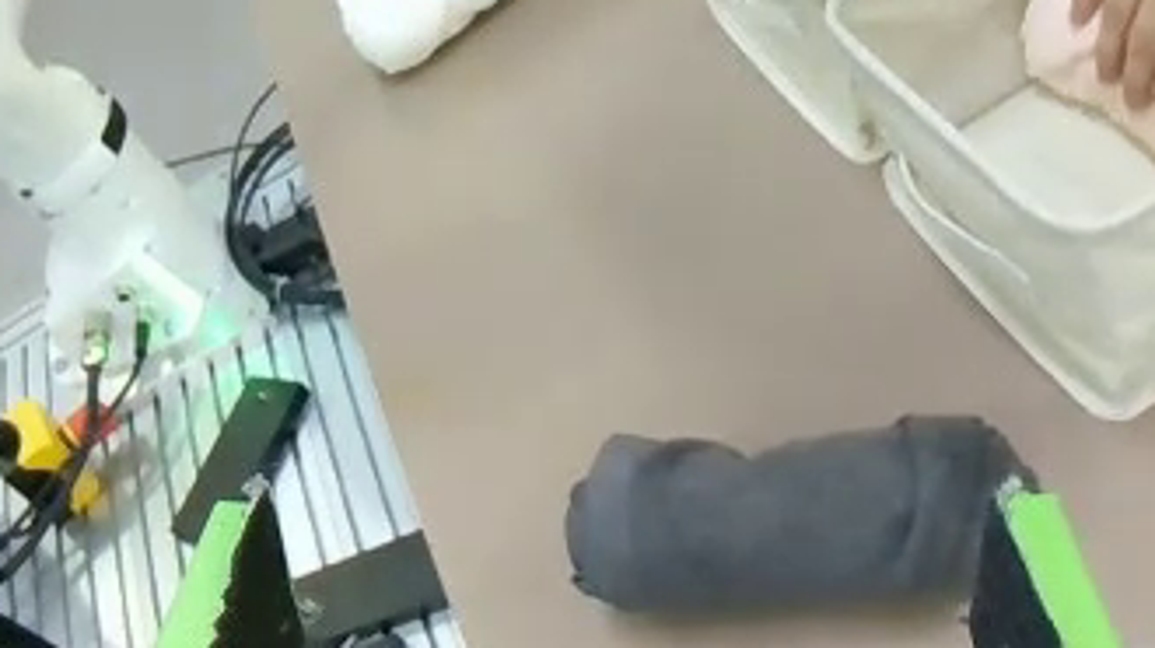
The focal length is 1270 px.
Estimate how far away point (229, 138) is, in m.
2.69
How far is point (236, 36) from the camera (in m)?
2.96
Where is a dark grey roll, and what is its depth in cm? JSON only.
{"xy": [859, 516], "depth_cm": 50.9}
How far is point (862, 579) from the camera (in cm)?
51.4
